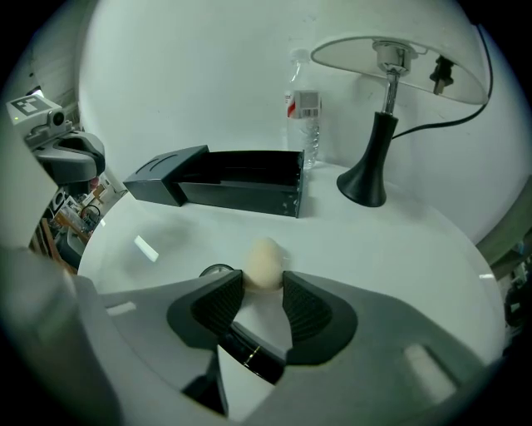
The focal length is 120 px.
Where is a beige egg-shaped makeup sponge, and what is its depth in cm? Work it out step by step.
Pixel: (264, 264)
Endpoints: (261, 290), (266, 238)
Size in the image = sqrt((266 - 261)^2 + (290 - 238)^2) = 52 px
Physical size: about 5.2 cm
Depth = focal length * physical size / size in the image = 120 * 5.2 / 52 = 12.0 cm
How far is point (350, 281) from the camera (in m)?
0.110
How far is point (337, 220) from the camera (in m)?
0.165
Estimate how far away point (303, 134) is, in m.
0.207
